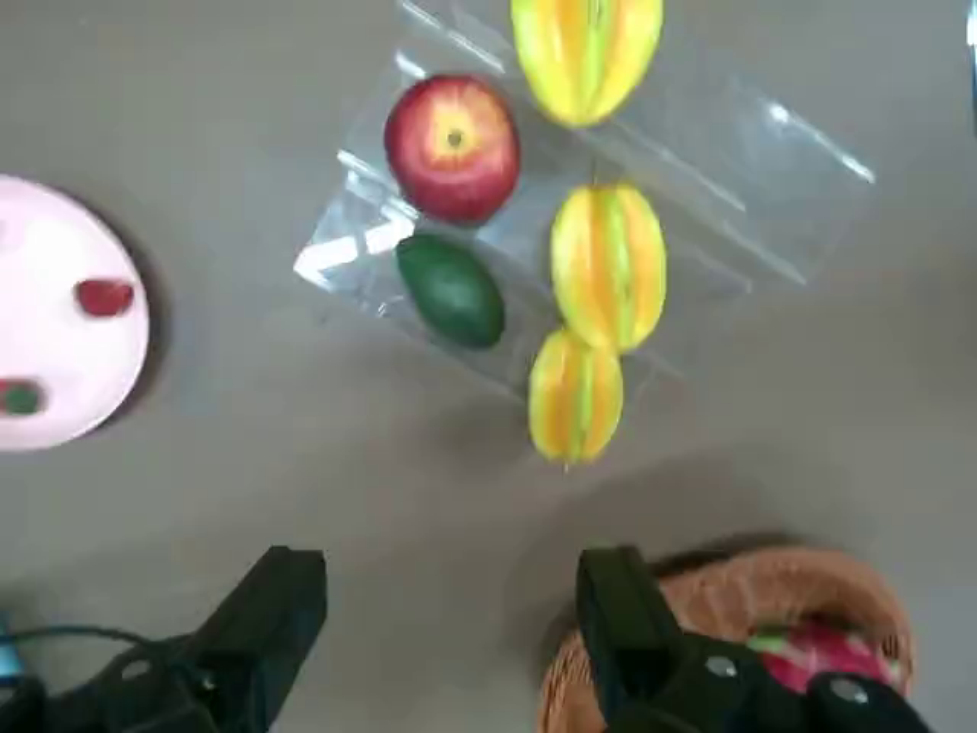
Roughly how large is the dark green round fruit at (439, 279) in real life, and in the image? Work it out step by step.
Actual size ~ 9.5 cm
Endpoints: (402, 242), (498, 338)
Size in the image = sqrt((498 - 402)**2 + (338 - 242)**2) = 136 px
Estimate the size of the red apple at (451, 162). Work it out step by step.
Actual size ~ 7.6 cm
Endpoints: (451, 75), (451, 222)
Size in the image = 222 - 75 = 147 px
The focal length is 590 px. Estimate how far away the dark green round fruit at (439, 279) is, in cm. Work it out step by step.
Distance = focal length * actual size / size in the image = 590 * 9.5 / 136 = 41.2 cm
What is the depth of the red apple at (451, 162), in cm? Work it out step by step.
Distance = focal length * actual size / size in the image = 590 * 7.6 / 147 = 30.5 cm
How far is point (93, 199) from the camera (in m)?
0.442
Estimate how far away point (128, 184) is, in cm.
44.3
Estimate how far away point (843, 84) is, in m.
0.487
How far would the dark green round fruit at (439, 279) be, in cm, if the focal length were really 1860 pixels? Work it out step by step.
Distance = focal length * actual size / size in the image = 1860 * 9.5 / 136 = 129.9 cm
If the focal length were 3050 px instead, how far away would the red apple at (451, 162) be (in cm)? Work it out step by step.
Distance = focal length * actual size / size in the image = 3050 * 7.6 / 147 = 157.7 cm
